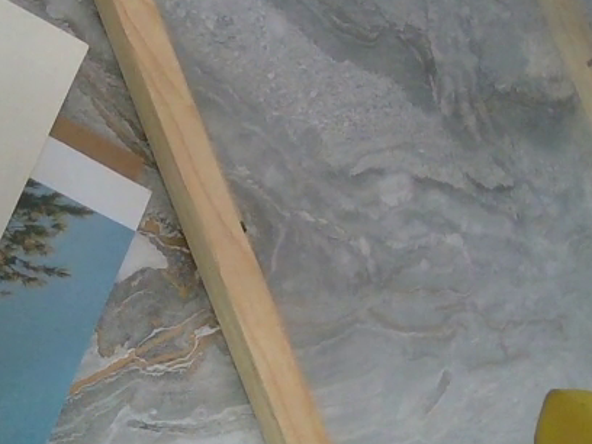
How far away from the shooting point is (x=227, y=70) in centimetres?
23.1

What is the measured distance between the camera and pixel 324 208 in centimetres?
24.3

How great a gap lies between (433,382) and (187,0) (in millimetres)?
193

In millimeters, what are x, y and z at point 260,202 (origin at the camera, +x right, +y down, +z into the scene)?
(-14, -8, 225)

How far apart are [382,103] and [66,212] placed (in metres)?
0.165

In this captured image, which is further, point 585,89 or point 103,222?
point 585,89

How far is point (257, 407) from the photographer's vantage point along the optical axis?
7.82 inches

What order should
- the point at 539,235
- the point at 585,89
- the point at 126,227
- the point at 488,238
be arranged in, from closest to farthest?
1. the point at 126,227
2. the point at 488,238
3. the point at 539,235
4. the point at 585,89

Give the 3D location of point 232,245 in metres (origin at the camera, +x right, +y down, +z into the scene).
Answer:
(-0.022, 0.008, 0.196)

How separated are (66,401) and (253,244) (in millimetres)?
87

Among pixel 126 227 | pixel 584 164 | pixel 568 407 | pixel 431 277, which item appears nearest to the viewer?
pixel 568 407

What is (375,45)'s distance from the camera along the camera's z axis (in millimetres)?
289

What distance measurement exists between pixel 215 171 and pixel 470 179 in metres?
0.161

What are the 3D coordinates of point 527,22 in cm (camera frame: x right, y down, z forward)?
(15.2, -13.2, 38.3)

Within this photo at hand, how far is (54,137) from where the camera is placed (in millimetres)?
181

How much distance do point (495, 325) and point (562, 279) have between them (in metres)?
0.070

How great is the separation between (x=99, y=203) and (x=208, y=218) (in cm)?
3.7

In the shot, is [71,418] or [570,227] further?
[570,227]

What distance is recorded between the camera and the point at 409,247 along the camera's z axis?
0.878 feet

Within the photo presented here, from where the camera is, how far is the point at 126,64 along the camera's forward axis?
19.7 centimetres

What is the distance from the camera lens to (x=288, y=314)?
219mm

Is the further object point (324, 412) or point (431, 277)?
point (431, 277)

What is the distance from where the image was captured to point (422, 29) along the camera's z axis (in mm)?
315
